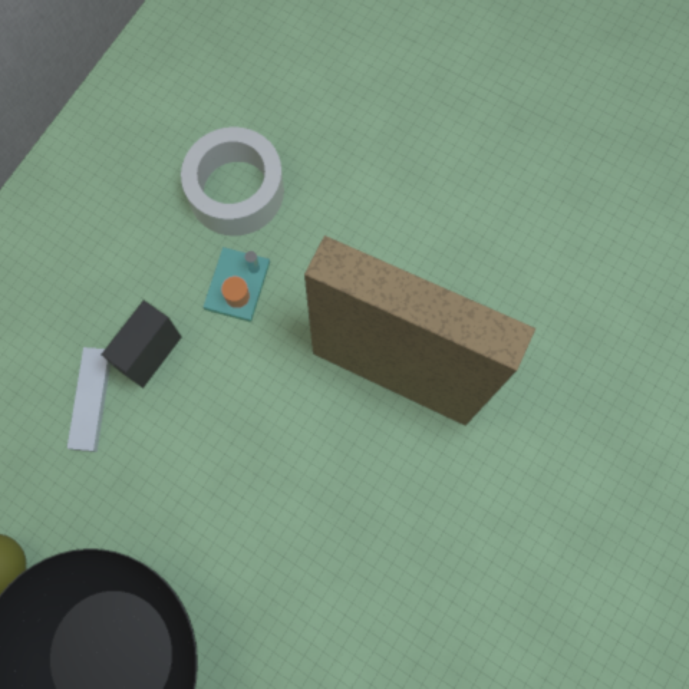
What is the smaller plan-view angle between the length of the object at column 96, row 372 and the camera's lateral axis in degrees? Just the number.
86

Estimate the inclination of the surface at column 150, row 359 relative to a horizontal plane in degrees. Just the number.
90

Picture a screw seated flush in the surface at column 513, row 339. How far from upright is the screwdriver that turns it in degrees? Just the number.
0

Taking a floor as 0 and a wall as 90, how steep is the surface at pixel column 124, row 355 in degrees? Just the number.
0

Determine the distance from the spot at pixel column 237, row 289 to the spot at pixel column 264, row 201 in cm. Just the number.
10.1

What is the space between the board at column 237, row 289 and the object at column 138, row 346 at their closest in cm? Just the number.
3.9

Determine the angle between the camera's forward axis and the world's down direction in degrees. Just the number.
15

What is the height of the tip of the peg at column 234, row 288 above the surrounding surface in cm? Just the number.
2.6

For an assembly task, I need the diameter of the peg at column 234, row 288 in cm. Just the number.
2.8

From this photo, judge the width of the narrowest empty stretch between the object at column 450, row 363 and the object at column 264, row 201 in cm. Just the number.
13.8

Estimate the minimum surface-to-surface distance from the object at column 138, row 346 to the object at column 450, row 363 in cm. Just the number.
14.6

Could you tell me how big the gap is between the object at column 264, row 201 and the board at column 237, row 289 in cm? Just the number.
1.8

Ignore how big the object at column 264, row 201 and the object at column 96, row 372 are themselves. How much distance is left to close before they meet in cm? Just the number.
17.9

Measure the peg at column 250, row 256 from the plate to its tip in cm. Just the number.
3.6

